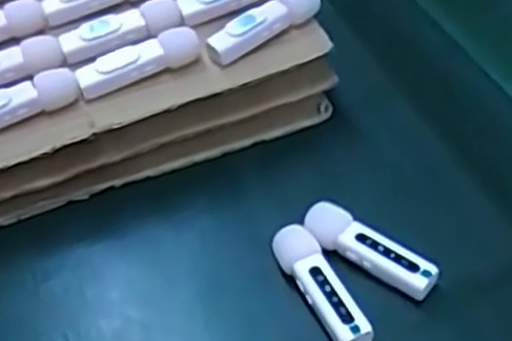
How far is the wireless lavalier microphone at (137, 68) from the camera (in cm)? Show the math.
Opposite edges: (78, 85), (198, 39)
Actual size across the view ≈ 6.5 cm
Size in the image = √((198 - 78)² + (85 - 39)²) = 129 px
Focal length ≈ 810 px
Distance from the camera = focal length × actual size / size in the image = 810 × 6.5 / 129 = 40.8 cm
